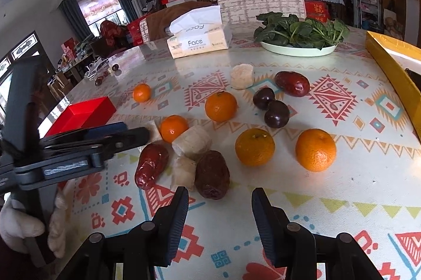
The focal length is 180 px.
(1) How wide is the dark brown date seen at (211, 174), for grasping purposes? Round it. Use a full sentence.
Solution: The dark brown date seen at (211, 174) has a width of 0.03 meters.
